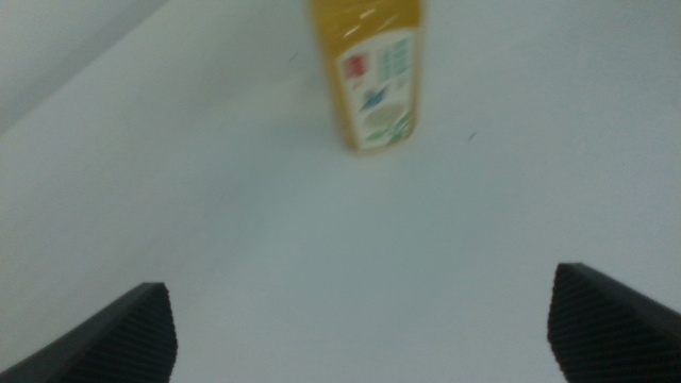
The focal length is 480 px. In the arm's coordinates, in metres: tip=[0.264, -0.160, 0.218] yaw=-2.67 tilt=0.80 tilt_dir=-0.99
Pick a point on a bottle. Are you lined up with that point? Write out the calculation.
Bottle: at (367, 28)
Where the gripper would land if it went straight down: (393, 365)
Offset right in the picture ~ 0.004 m
Offset up in the picture ~ 0.165 m
Picture right, in the arm's axes = (cos(yaw), sin(yaw)) = (cos(-2.67), sin(-2.67)) = (-0.891, -0.454)
Picture up, in the arm's axes = (-sin(yaw), cos(yaw)) = (0.454, -0.891)
Move = offset right * picture right + offset up * picture up = 0.004 * (-0.891, -0.454) + 0.165 * (0.454, -0.891) = (0.071, -0.149) m
Goal = tip + move = (0.264, -0.160) + (0.071, -0.149) = (0.335, -0.309) m
Length of the move = sqrt(0.071**2 + (-0.149)**2) = 0.165 m
Lined up (within 0.02 m)? 0.165 >= 0.02, so no
